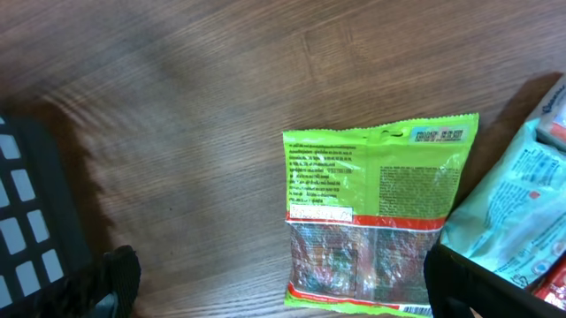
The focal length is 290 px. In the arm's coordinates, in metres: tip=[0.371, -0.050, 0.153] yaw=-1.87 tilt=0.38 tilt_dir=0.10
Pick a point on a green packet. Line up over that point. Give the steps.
Green packet: pixel (374, 176)
Going straight down, the gripper lands at: (308, 185)
Offset right in the image ≈ 0.050 m
Offset up in the image ≈ 0.010 m
Image right, in the arm's axes = (cos(yaw), sin(yaw)) = (cos(-1.87), sin(-1.87)) = (-0.295, -0.956)
Image up, in the arm's axes = (-sin(yaw), cos(yaw)) = (0.956, -0.295)
Move = offset right × image right + offset up × image up = 0.050 × (-0.295, -0.956) + 0.010 × (0.956, -0.295) = (-0.005, -0.051) m
Goal = tip + move = (0.371, -0.050) + (-0.005, -0.051) = (0.366, -0.101) m
Distance to move = √((-0.005)² + (-0.051)²) = 0.051 m
Lined up to begin with (within 0.02 m)? 0.051 ≥ 0.02, so no
